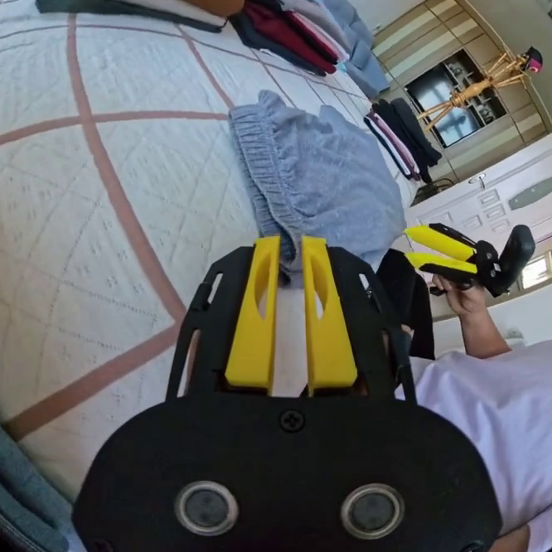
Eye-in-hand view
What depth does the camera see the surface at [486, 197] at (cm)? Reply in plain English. The surface at [486, 197] sits 202.5 cm from the camera.
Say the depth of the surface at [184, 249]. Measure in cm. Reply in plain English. From the lens, the surface at [184, 249] is about 20.6 cm away.
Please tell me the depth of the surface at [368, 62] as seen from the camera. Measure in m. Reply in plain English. The range from the camera to the surface at [368, 62] is 2.648 m.
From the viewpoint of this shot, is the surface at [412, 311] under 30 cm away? nope
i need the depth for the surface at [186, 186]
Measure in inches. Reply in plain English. In this image, the depth of the surface at [186, 186] is roughly 8.8 in.
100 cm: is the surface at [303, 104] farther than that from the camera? nope
